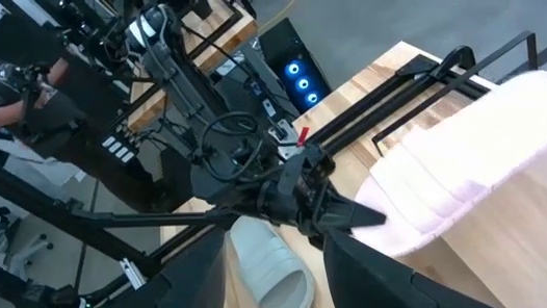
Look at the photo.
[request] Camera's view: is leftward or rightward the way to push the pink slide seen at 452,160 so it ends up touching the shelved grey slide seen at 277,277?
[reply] leftward
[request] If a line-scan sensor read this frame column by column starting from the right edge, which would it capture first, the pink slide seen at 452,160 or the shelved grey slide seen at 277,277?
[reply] the pink slide
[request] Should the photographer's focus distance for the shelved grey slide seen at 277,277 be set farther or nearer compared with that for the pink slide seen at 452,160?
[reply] farther
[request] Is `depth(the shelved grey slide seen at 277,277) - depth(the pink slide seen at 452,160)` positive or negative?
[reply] positive
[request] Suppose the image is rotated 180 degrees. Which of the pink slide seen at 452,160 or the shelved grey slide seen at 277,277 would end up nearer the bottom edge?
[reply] the pink slide
